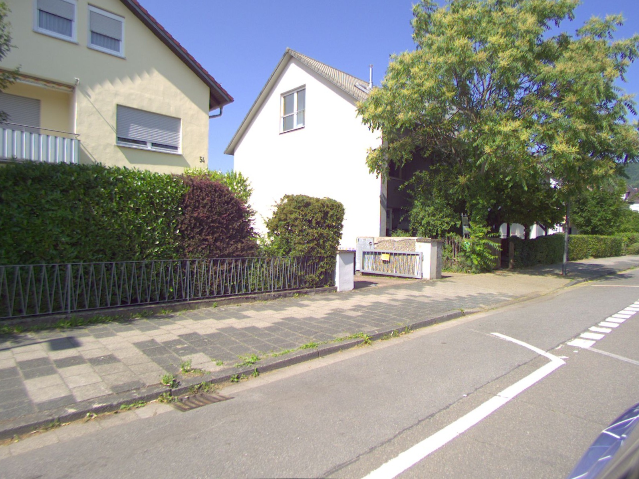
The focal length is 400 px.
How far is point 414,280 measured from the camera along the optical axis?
1211 cm

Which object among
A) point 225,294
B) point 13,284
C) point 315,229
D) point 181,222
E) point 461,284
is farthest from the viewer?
point 461,284

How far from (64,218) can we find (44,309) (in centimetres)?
137

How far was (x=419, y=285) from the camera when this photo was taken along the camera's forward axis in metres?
11.2

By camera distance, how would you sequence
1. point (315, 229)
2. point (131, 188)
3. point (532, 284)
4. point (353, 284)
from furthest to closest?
point (532, 284)
point (353, 284)
point (315, 229)
point (131, 188)

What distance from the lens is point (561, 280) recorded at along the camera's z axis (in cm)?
1386

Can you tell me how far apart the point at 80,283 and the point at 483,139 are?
40.0 feet

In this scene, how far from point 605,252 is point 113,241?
3197 cm

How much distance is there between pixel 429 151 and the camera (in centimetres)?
1955

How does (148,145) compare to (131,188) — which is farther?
(148,145)

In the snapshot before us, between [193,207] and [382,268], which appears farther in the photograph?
[382,268]

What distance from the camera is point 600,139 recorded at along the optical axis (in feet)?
42.8

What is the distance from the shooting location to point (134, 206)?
6705 mm

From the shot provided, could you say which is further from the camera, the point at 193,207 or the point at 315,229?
the point at 315,229

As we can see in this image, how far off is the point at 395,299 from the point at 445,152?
13638 mm

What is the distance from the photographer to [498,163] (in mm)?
15601

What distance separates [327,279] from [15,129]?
31.7 feet

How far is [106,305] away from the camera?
22.1 feet

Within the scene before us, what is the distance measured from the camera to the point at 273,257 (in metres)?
8.43

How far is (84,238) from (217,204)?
2543 millimetres

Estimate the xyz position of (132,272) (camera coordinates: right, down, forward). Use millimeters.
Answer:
(-3189, 541, 6575)

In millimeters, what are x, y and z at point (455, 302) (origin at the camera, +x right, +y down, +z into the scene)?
(2971, 1340, 8926)

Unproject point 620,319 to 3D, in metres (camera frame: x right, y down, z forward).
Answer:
(5.44, 1.40, 7.54)
